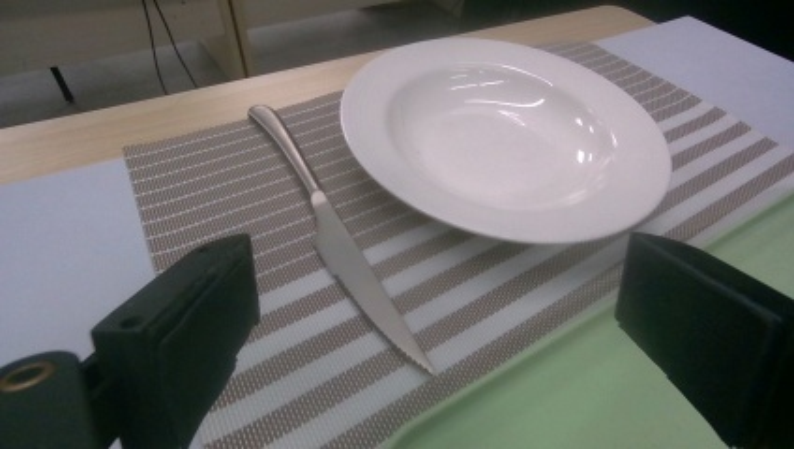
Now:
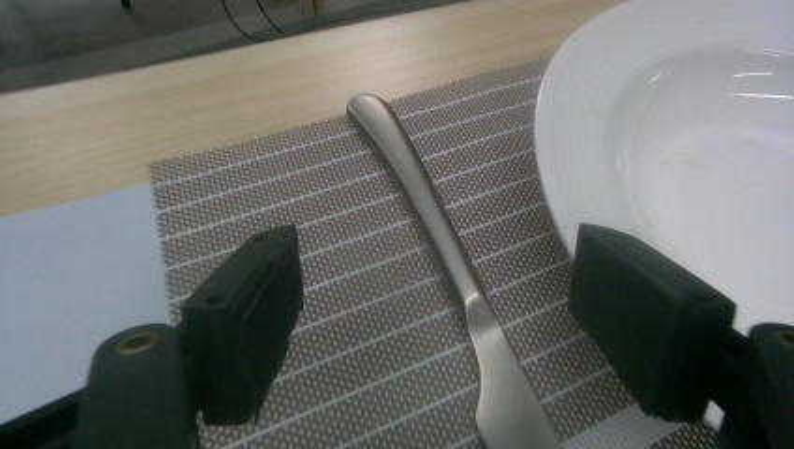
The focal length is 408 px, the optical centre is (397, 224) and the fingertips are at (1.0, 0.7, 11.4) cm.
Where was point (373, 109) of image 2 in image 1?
[264, 111]
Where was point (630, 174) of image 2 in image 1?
[406, 131]
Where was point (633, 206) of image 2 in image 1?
[406, 143]
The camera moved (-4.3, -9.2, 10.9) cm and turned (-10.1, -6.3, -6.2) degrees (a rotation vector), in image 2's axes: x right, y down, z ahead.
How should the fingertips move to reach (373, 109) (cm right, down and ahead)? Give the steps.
Same point in image 1: (264, 111)
Lens distortion: small
Corrected for the turn = (264, 111) rotated by (10.1, 6.3, 6.2) degrees = (322, 21)
Shift in y = 21 - 109 = -88 px
Pixels from centre = 21 - 224 = -203 px
Depth = (focal length * move down - pixels from centre * move ahead) / shift = (408 * (-9.2) - (-203) * 10.9) / (-88) = (-3753.6 - (-2212.7)) / (-88) = -1540.9 / (-88) = 17.5 cm
Right of the camera = (x - centre x) * depth / focal length = (373 - 397) * 17.5 / 408 = -1.0 cm
Down from the camera = (y - centre y) * depth / focal length = (109 - 224) * 17.5 / 408 = -4.9 cm
From the fingertips = (right, down, depth) - fingertips = (-1.0, -4.9, 17.5) - (1.0, 0.7, 11.4) = (-2.0, -5.6, 6.1) cm
Between the fingers? no
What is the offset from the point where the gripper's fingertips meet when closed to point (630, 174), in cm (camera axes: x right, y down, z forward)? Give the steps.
Same point in image 1: (406, 131)
Lens distortion: small
Corrected for the turn = (406, 131) rotated by (10.1, 6.3, 6.2) degrees = (468, 54)
Shift in x = 468 - 630 = -162 px
Pixels from centre = 468 - 397 = 71 px
Depth = (focal length * move right - pixels from centre * move ahead) / shift = (408 * (-4.3) - 71 * 10.9) / (-162) = (-1754.4 - 773.9) / (-162) = -2528.3 / (-162) = 15.6 cm
Right of the camera = (x - centre x) * depth / focal length = (630 - 397) * 15.6 / 408 = 8.9 cm
Down from the camera = (y - centre y) * depth / focal length = (174 - 224) * 15.6 / 408 = -1.9 cm
From the fingertips = (right, down, depth) - fingertips = (8.9, -1.9, 15.6) - (1.0, 0.7, 11.4) = (7.9, -2.6, 4.2) cm
Between the fingers? no
